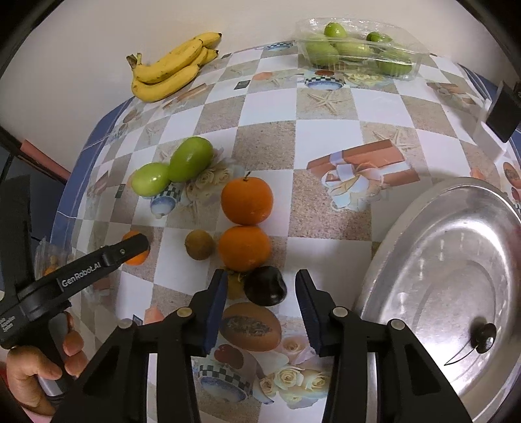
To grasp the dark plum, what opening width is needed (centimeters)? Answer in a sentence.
I'd estimate 2.8 cm.
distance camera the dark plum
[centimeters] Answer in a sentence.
The camera is 12.6 cm from the dark plum.
